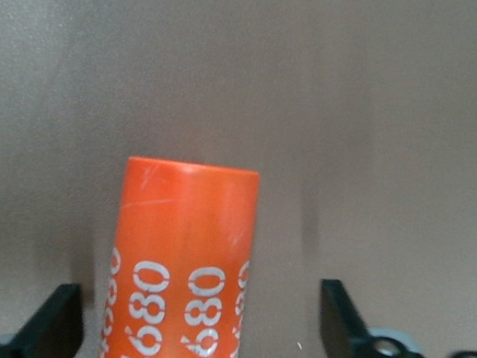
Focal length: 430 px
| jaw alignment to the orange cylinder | left by 0.2 in, then up by 1.2 in |
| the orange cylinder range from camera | 4.9 in |
